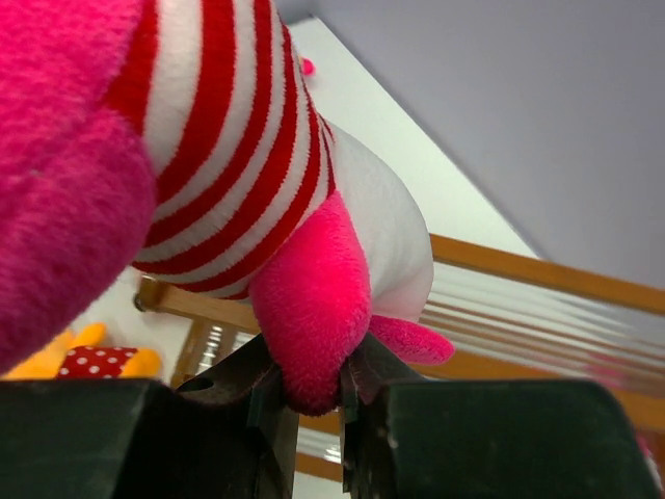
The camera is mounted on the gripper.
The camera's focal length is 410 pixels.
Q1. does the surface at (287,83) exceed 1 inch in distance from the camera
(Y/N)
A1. Y

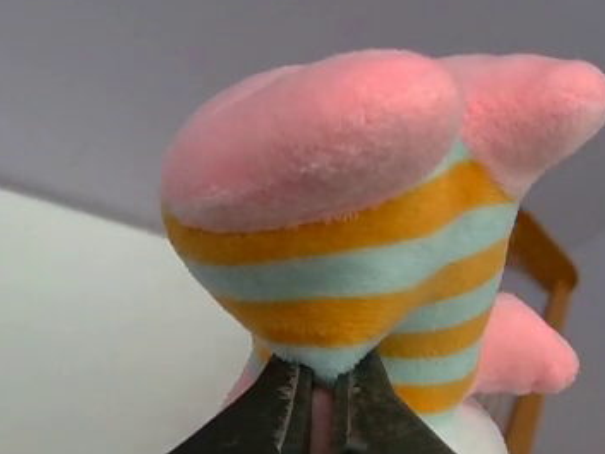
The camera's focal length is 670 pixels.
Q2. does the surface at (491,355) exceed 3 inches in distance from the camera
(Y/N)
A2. Y

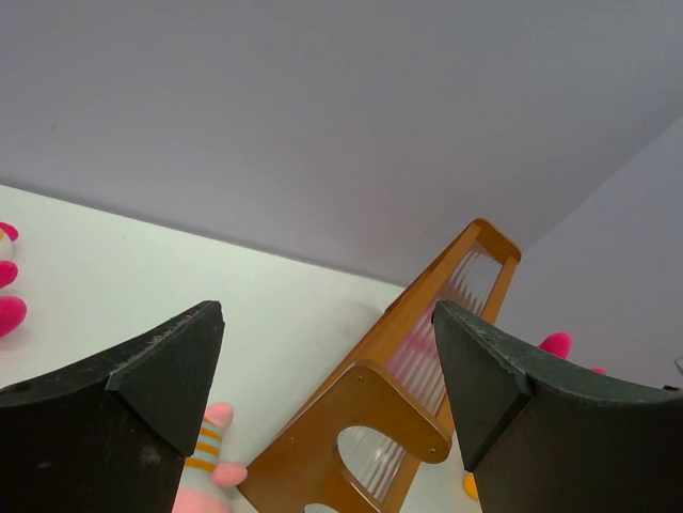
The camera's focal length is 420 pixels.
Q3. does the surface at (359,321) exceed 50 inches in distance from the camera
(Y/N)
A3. N

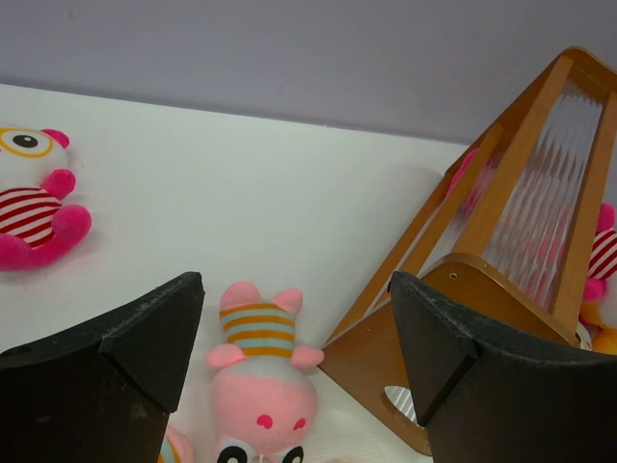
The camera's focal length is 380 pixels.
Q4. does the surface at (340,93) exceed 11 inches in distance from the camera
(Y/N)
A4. Y

